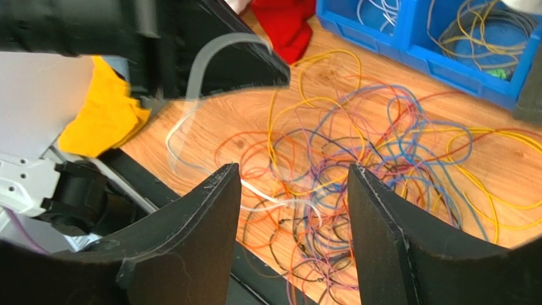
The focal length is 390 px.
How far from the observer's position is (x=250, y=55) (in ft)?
0.822

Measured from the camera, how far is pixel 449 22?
50.1 centimetres

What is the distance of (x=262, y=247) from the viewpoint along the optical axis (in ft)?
1.659

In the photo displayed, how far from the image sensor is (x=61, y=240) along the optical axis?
66.8 cm

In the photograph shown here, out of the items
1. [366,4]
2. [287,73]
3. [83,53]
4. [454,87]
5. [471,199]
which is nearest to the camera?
[83,53]

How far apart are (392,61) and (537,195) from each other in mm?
253

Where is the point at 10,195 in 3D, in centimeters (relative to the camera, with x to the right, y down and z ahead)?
(-30.3, 5.0, 46.7)

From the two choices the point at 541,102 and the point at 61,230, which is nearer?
the point at 541,102

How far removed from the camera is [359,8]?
0.590 meters

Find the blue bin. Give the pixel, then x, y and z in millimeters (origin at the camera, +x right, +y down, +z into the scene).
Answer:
(338,14), at (105, -213, 576)

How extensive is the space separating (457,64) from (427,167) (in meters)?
0.126

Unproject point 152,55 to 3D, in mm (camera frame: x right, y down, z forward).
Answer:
(-69, -57, 225)

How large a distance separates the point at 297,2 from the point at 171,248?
2.021 ft

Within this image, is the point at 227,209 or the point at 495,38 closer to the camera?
the point at 227,209

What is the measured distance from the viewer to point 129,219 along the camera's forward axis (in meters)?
0.598

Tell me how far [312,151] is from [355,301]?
199 millimetres

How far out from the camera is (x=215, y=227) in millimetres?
109

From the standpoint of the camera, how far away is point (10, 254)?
3.8 cm
